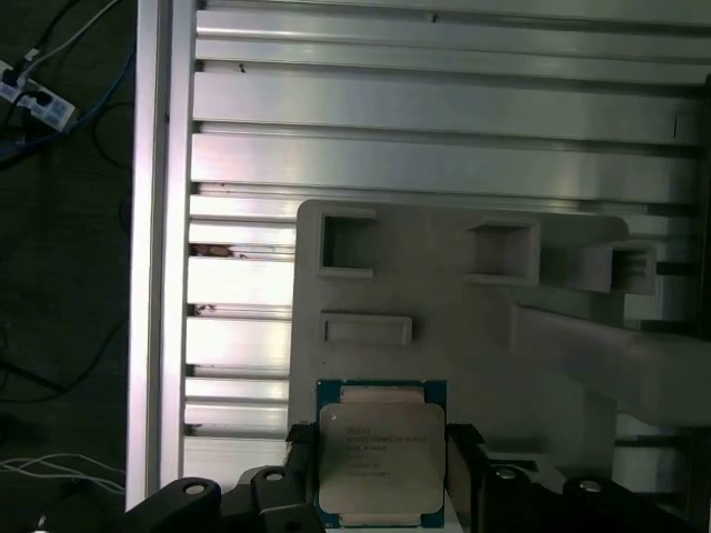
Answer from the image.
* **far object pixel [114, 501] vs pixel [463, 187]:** Pixel [114, 501].
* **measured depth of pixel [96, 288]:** 108.6 centimetres.
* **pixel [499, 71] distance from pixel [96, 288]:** 110.3 centimetres.
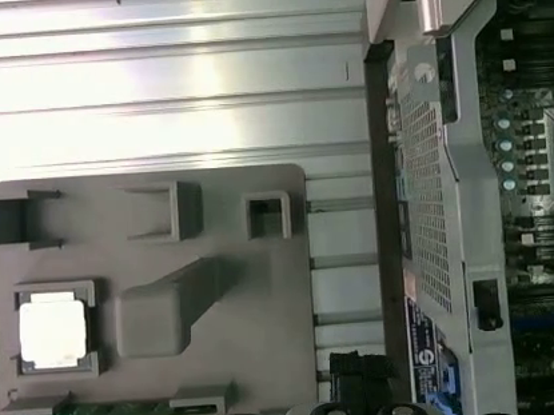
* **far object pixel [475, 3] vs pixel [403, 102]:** Pixel [403, 102].
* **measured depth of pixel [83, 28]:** 38.3 centimetres.
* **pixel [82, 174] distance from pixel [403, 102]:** 23.0 centimetres.
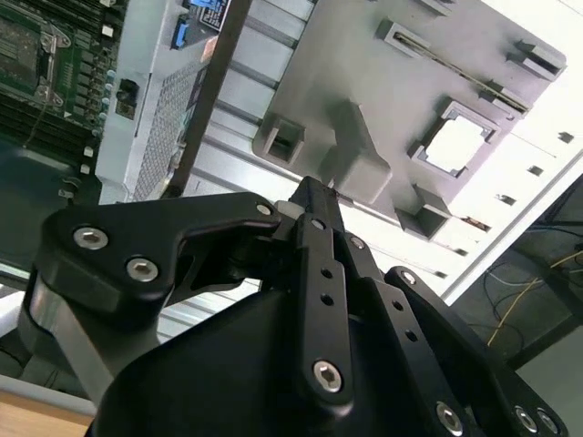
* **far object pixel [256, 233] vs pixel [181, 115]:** Pixel [181, 115].
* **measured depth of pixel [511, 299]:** 155.9 centimetres.
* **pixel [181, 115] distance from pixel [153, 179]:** 5.6 centimetres.
